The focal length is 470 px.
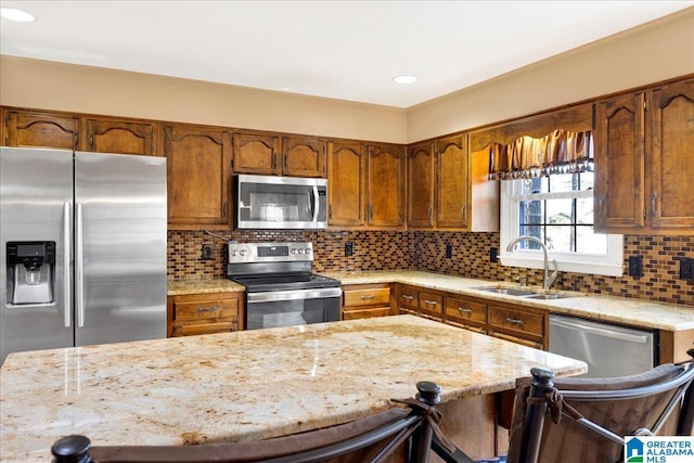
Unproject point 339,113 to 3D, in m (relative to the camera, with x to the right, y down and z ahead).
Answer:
(-0.06, -1.06, 4.23)

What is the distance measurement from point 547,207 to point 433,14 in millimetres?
1824

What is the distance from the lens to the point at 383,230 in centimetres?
448

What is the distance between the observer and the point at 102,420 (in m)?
0.99

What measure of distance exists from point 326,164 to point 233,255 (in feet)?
3.68

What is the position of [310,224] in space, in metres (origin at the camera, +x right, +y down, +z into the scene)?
(-0.30, -0.05, 3.94)

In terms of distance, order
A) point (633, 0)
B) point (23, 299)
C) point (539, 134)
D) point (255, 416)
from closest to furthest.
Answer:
point (255, 416)
point (633, 0)
point (23, 299)
point (539, 134)

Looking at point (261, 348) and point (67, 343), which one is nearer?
point (261, 348)

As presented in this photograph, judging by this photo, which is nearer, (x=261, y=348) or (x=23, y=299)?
(x=261, y=348)

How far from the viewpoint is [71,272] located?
9.11ft

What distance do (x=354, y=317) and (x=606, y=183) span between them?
6.77 ft

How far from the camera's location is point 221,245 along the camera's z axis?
156 inches

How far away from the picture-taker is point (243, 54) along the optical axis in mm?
3061

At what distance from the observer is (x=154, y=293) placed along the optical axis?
3020 mm

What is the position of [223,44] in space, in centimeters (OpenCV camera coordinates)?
(-75, -114, 289)

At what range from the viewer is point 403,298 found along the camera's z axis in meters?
3.95

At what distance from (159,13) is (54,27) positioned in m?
0.69

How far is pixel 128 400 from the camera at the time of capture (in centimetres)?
111

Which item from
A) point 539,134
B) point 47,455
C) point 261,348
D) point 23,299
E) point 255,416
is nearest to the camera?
point 47,455

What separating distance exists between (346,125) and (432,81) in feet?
3.02

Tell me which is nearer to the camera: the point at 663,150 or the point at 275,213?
the point at 663,150

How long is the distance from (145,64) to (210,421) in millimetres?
2986

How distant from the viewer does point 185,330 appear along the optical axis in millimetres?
3240
